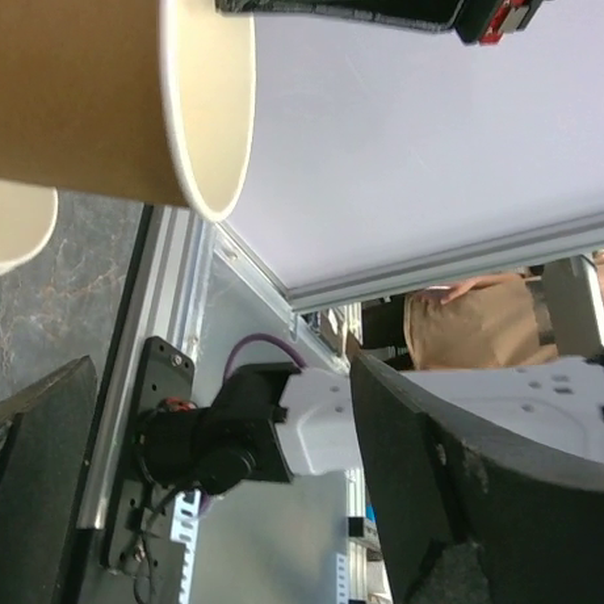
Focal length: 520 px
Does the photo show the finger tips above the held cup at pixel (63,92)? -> no
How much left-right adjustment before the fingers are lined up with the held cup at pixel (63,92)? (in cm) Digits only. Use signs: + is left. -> 3.8
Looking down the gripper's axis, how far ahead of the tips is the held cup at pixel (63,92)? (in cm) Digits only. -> 3.8
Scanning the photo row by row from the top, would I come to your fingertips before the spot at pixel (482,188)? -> no
